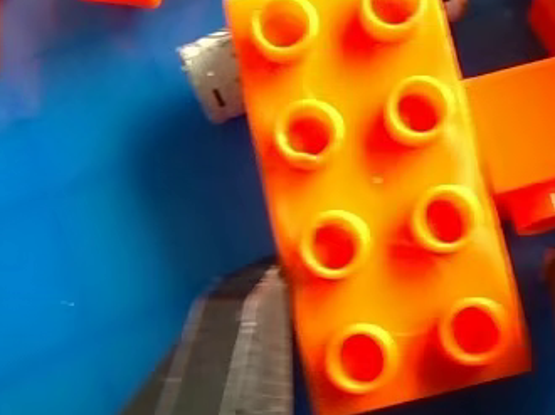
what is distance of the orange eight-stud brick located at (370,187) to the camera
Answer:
9.2 cm
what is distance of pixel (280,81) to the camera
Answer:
9.7 cm
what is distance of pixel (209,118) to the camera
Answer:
11.7 cm
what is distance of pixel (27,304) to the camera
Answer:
11.1 cm
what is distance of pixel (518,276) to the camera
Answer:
10.2 cm
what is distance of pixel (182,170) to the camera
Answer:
11.6 cm
